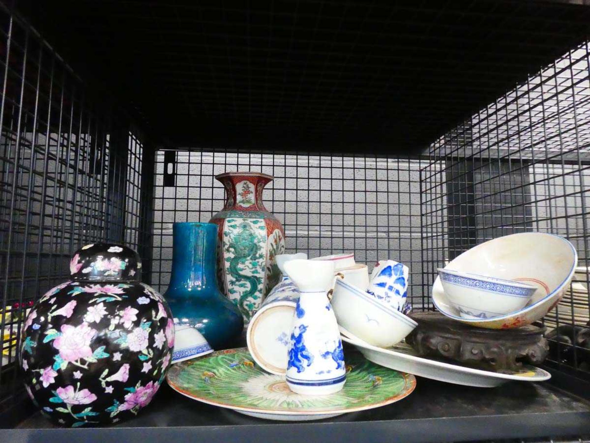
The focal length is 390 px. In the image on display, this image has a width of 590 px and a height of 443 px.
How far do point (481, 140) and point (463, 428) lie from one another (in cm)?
64

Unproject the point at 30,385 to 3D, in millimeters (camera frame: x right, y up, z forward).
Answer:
(-258, -160, 383)

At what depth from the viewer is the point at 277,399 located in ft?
1.43

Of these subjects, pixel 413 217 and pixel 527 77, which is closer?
pixel 527 77

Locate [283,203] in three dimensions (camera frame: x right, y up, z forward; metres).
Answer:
(-0.03, 0.05, 1.22)

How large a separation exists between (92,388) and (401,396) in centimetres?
32

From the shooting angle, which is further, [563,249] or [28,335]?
[563,249]

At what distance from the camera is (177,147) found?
1.01m

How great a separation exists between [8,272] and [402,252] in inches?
37.0

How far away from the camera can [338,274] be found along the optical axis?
56 cm

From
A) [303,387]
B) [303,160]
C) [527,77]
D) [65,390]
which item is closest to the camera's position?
[65,390]

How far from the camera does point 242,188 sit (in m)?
0.90

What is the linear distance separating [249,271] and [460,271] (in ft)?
1.35

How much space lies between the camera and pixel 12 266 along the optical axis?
55 centimetres

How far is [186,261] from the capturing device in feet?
2.39

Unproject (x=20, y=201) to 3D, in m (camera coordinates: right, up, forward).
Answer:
(-0.40, 0.03, 0.57)

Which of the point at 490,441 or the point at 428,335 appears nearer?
the point at 490,441

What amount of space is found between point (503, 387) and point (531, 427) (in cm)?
11

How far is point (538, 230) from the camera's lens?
834mm

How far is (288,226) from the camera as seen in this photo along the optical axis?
44.4 inches

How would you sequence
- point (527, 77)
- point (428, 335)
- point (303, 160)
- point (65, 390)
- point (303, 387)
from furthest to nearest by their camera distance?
point (303, 160), point (527, 77), point (428, 335), point (303, 387), point (65, 390)

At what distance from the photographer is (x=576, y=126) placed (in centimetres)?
52

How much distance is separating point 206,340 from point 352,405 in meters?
0.31
